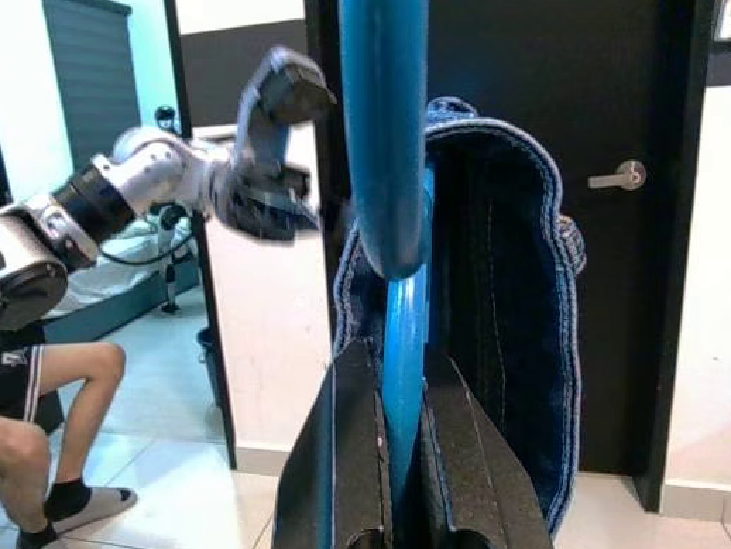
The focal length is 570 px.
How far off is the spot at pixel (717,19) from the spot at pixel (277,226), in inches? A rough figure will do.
40
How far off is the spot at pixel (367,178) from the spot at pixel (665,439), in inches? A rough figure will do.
55
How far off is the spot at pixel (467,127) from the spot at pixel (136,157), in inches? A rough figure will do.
14
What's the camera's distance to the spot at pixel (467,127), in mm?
128
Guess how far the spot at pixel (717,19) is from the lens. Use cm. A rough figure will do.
107
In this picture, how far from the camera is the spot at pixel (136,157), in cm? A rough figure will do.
42
